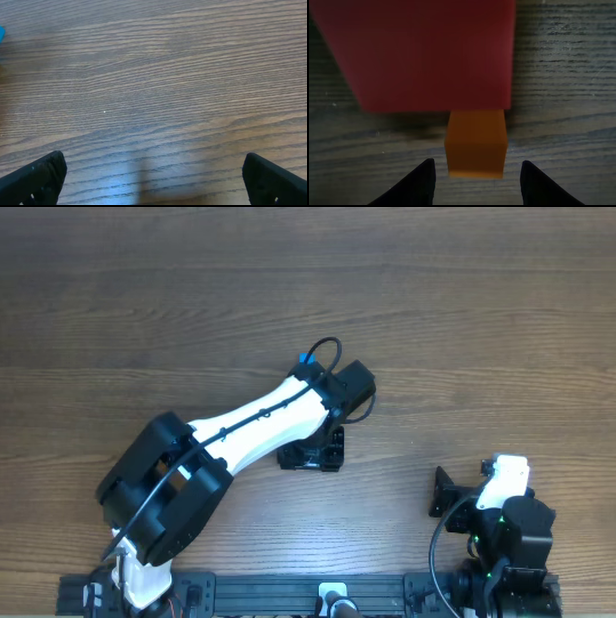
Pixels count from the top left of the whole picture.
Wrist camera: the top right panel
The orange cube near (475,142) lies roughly 1.3 inches from the fingertips.
